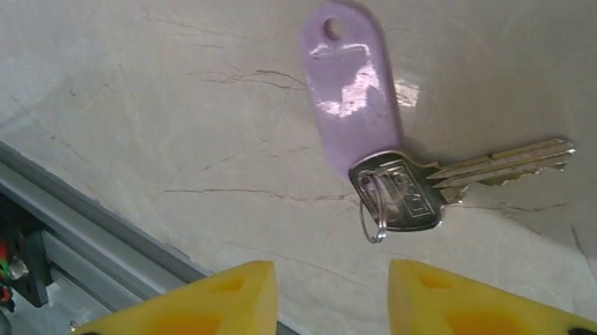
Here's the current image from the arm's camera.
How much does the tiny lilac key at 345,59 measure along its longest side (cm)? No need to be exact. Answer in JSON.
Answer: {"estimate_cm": 4}
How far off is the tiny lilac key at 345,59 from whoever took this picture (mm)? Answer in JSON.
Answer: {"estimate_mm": 109}
